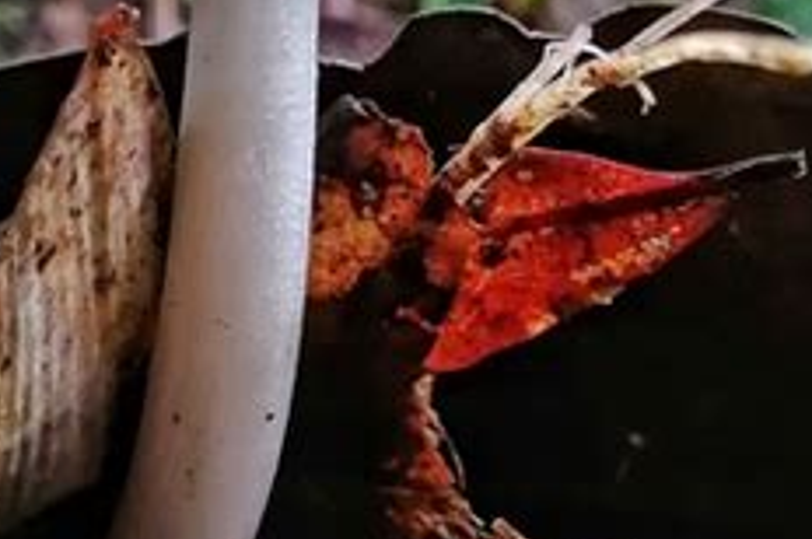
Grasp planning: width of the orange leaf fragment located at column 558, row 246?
0.5 inches
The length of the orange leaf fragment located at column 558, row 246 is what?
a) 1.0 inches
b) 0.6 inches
a
